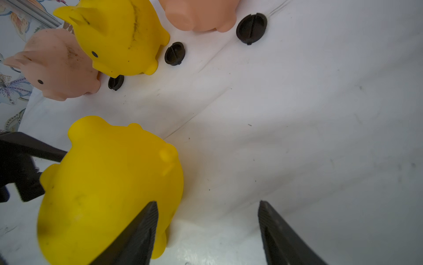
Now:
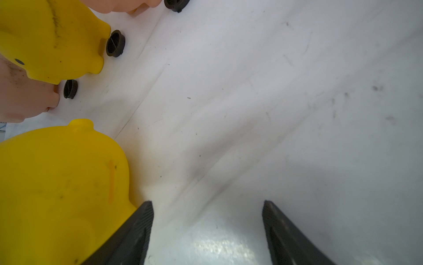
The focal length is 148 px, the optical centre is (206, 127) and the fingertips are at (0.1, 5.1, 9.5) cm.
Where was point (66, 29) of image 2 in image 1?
[141, 35]
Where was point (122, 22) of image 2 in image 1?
[185, 36]
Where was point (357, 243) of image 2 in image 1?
out of view
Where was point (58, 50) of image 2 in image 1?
[130, 51]
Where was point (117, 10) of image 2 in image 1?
[193, 30]
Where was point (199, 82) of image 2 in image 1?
[261, 113]
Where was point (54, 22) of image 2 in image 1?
[134, 27]
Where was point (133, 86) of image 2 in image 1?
[188, 97]
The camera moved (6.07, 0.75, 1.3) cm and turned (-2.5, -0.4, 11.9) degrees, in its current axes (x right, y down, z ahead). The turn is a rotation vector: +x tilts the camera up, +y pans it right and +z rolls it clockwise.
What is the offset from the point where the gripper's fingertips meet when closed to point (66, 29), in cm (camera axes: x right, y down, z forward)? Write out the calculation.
Match in image 1: (141, 35)
Lens distortion: small
Without the rotation = (141, 35) rotated by (2.5, 0.4, -11.9) degrees = (122, 42)
Shift in x = 122 - 66 = 56 px
Pixels from centre = 122 - 206 = -84 px
Depth = (focal length · move right - pixels from centre · move ahead) / shift = (148 · 6.07 - (-84) · 1.3) / 56 = (898.36 - (-109.2)) / 56 = 1007.56 / 56 = 18.0 cm
Right of the camera ≈ -17.0 cm
Down from the camera ≈ -11.0 cm
From the fingertips = (right, down, depth) - fingertips = (-17.0, -11.0, 18.0) - (0.1, 5.1, 9.5) = (-17.1, -16.1, 8.5) cm
Between the fingers? no
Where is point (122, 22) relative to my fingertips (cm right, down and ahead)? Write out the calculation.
Match in image 1: (185, 36)
Lens distortion: small
Without the rotation = (185, 36) rotated by (2.5, 0.4, -11.9) degrees = (166, 33)
Shift in x = 166 - 122 = 44 px
Pixels from centre = 166 - 206 = -40 px
Depth = (focal length · move right - pixels from centre · move ahead) / shift = (148 · 6.07 - (-40) · 1.3) / 44 = (898.36 - (-52)) / 44 = 950.36 / 44 = 21.6 cm
Right of the camera ≈ -12.2 cm
Down from the camera ≈ -14.2 cm
From the fingertips = (right, down, depth) - fingertips = (-12.2, -14.2, 21.6) - (0.1, 5.1, 9.5) = (-12.3, -19.3, 12.1) cm
Between the fingers? no
